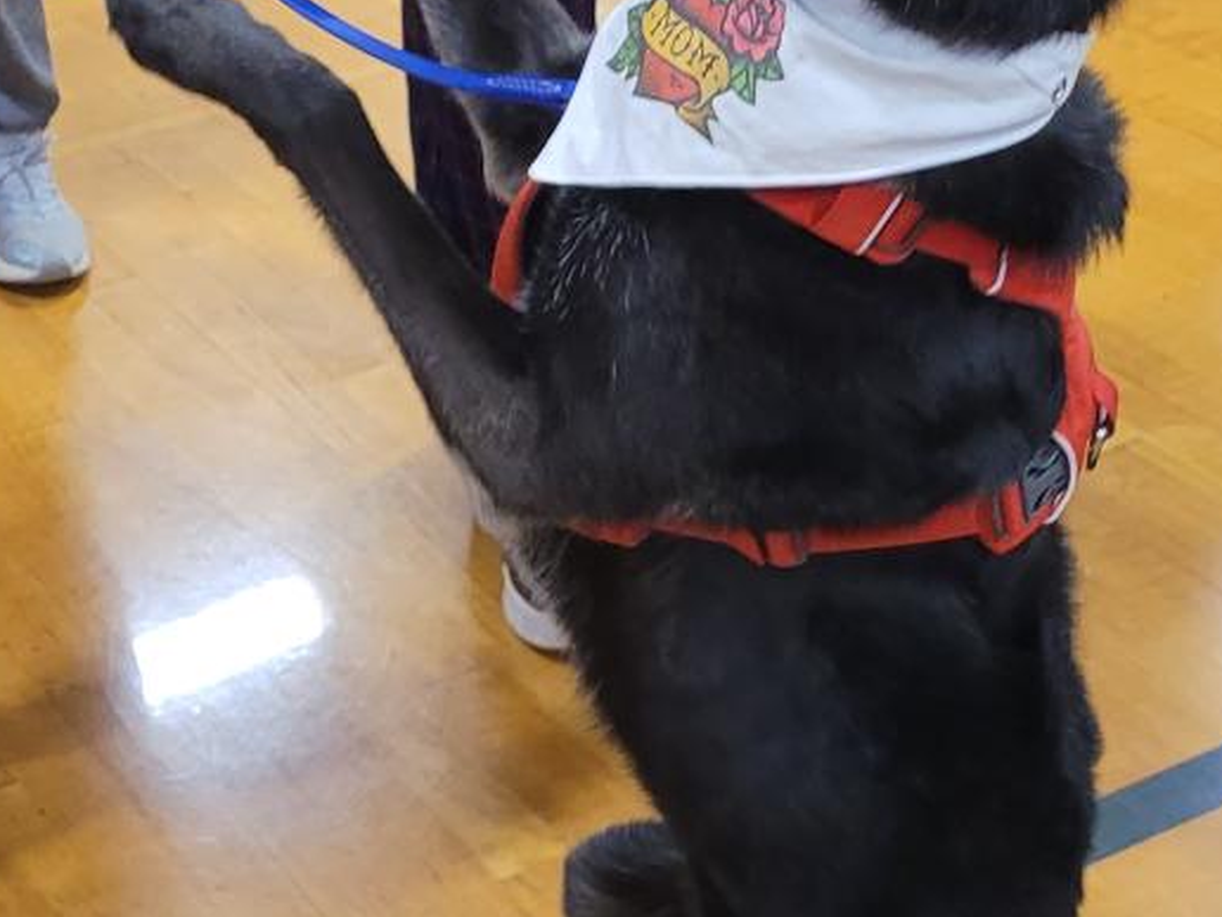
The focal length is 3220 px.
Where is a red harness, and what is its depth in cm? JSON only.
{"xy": [991, 276], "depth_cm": 156.7}
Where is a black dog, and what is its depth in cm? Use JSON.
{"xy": [806, 404], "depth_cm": 156.9}
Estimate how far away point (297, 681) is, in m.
2.202
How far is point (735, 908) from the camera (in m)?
1.632
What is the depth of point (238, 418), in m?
2.509
